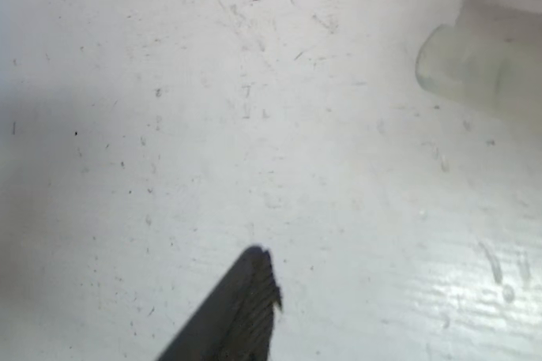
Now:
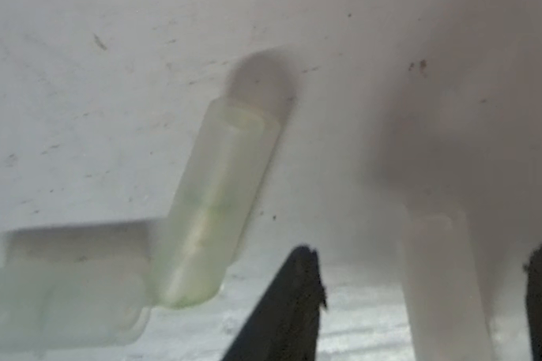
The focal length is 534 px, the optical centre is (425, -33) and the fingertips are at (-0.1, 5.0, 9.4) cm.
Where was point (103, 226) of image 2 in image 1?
[530, 13]
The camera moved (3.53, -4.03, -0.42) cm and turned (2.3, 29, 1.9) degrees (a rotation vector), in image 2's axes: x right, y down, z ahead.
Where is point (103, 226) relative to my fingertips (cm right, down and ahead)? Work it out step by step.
Match in image 1: (530, 13)
Lens distortion: small
With the camera's turn undone = (530, 13) rotated by (-2.3, -29, -1.9) degrees = (255, 38)
Shift in y = 38 - 226 = -188 px
Pixels from centre = 38 - (-33) = 71 px
Depth = (focal length * move down - pixels from centre * move ahead) / shift = (534 * (-4.03) - 71 * (-0.42)) / (-188) = (-2152.02 - (-29.82)) / (-188) = -2122.2 / (-188) = 11.3 cm
Right of the camera ≈ -6.9 cm
Down from the camera ≈ 5.1 cm
Offset = (right, down, depth) - fingertips = (-6.9, 5.1, 11.3) - (-0.1, 5.0, 9.4) = (-6.8, 0.1, 1.9) cm
Between the fingers? no
